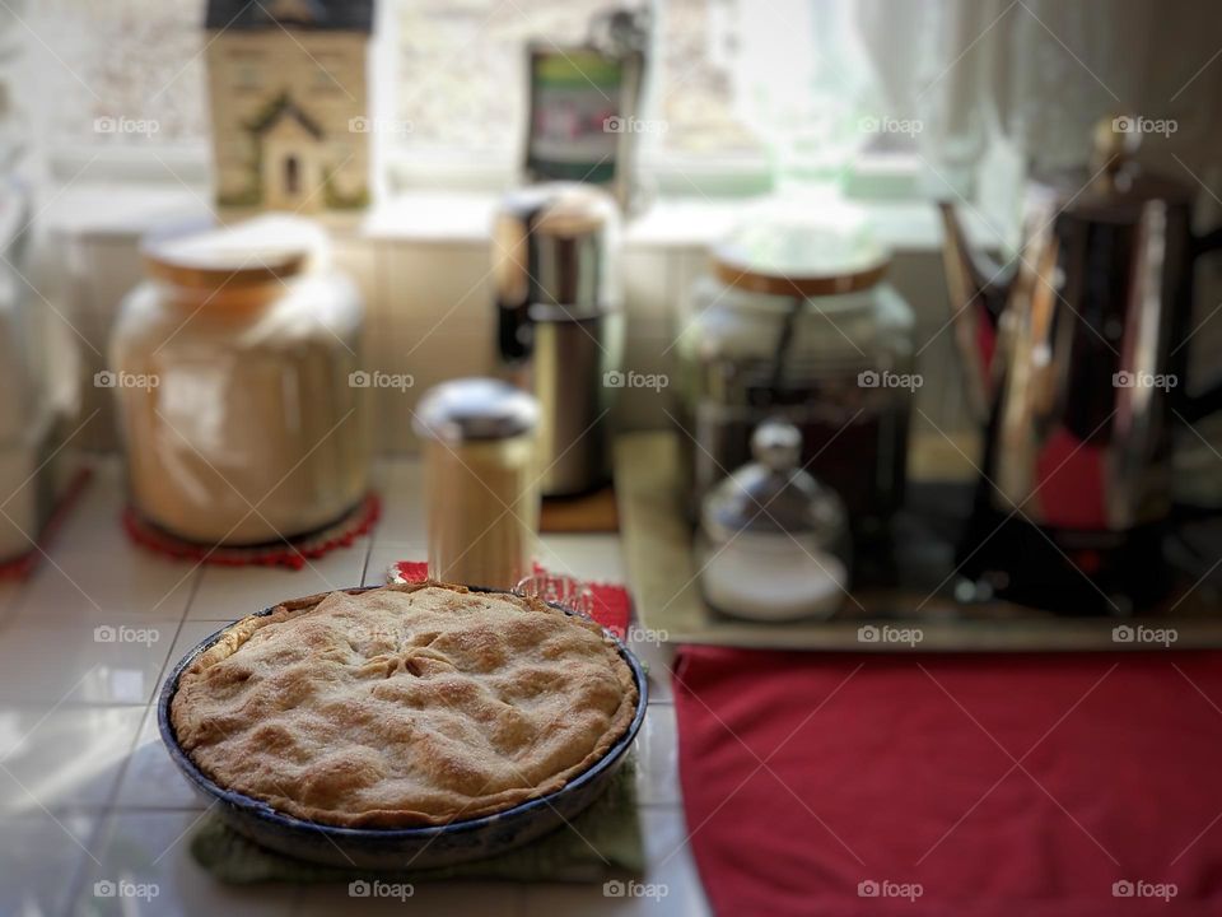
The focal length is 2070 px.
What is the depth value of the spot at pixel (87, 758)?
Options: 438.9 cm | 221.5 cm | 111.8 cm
111.8 cm
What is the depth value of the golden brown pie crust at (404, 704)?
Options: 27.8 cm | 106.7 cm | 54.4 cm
106.7 cm
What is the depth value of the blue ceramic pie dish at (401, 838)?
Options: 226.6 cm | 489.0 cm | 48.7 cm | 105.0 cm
105.0 cm
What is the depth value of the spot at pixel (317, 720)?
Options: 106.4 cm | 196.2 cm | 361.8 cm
106.4 cm
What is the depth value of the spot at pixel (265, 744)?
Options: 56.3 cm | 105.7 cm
105.7 cm
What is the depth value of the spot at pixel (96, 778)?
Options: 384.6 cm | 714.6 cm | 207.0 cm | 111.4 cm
111.4 cm
